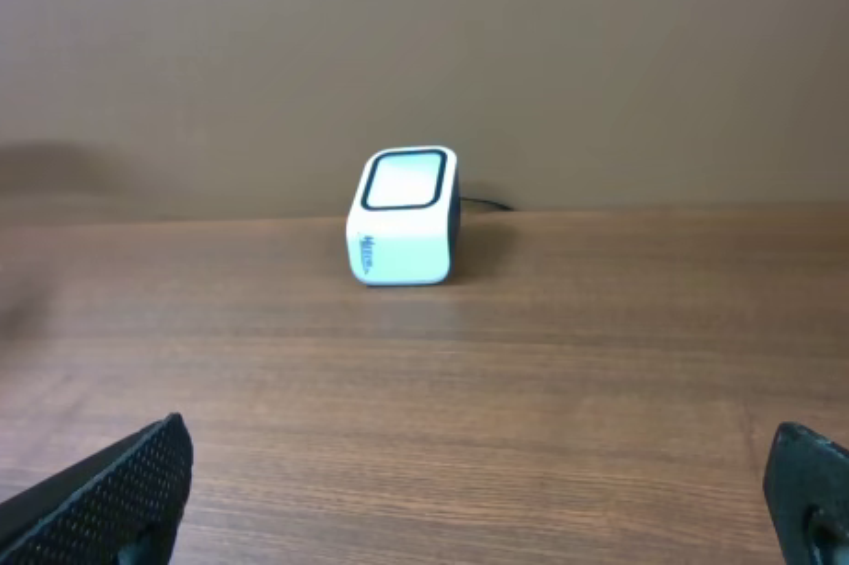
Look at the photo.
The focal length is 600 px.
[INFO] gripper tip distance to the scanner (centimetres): 41.8
